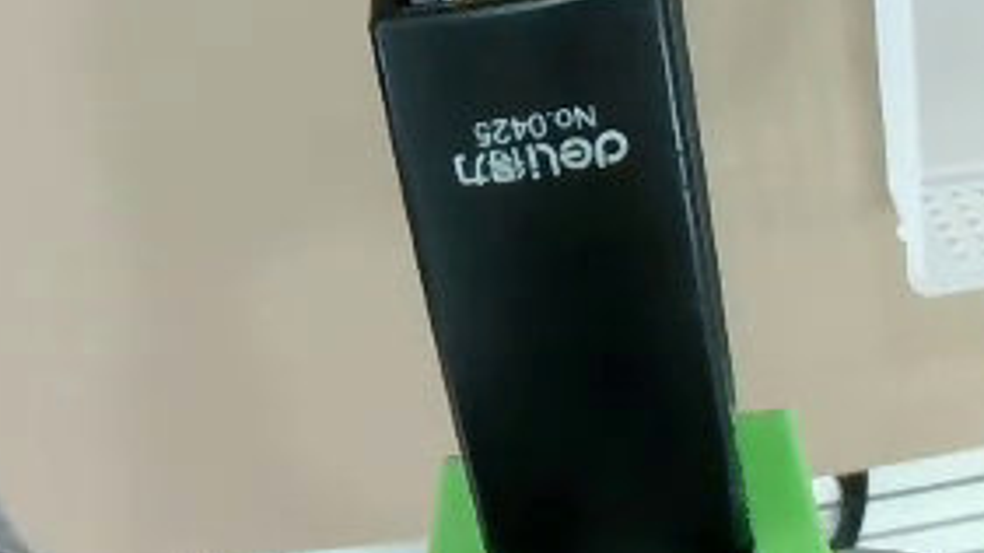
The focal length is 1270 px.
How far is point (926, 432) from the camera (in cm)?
56.9
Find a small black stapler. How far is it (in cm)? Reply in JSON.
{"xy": [562, 344], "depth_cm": 11.7}
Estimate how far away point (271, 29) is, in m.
0.488
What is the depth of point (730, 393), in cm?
12.0
